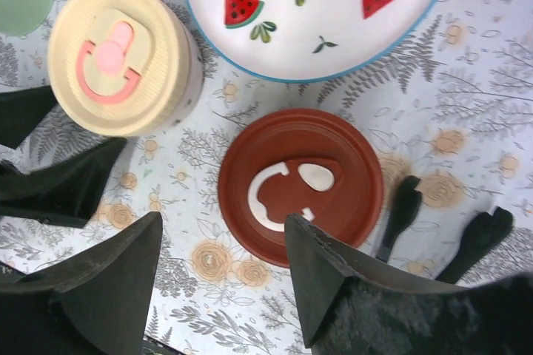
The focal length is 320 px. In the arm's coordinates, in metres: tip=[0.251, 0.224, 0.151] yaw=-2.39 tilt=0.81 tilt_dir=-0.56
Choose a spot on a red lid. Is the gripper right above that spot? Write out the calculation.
Red lid: at (300, 137)
Spot straight below the gripper: (253, 195)
Offset right in the picture: about 0.031 m
Offset up in the picture: about 0.041 m
Picture right, in the arm's axes = (cos(yaw), sin(yaw)) = (cos(-2.39), sin(-2.39)) = (-0.731, -0.683)
Picture up, in the arm's axes = (-sin(yaw), cos(yaw)) = (0.683, -0.731)
Move = offset right * picture right + offset up * picture up = 0.031 * (-0.731, -0.683) + 0.041 * (0.683, -0.731) = (0.005, -0.051) m
New position = tip + move = (0.251, 0.224) + (0.005, -0.051) = (0.256, 0.173) m
Length of the move = sqrt(0.005^2 + (-0.051)^2) = 0.051 m
Lined up (within 0.02 m)? 0.051 >= 0.02, so no
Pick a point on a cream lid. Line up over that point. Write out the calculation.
Cream lid: at (118, 55)
Spot straight below the gripper: (253, 195)
Offset right in the picture: about -0.104 m
Offset up in the picture: about 0.104 m
Picture right, in the arm's axes = (cos(yaw), sin(yaw)) = (cos(-2.39), sin(-2.39)) = (-0.731, -0.683)
Picture up, in the arm's axes = (-sin(yaw), cos(yaw)) = (0.683, -0.731)
Move = offset right * picture right + offset up * picture up = -0.104 * (-0.731, -0.683) + 0.104 * (0.683, -0.731) = (0.147, -0.005) m
New position = tip + move = (0.251, 0.224) + (0.147, -0.005) = (0.398, 0.219) m
Length of the move = sqrt(0.147^2 + (-0.005)^2) = 0.147 m
Lined up before moving (within 0.02 m)? 0.147 >= 0.02, so no
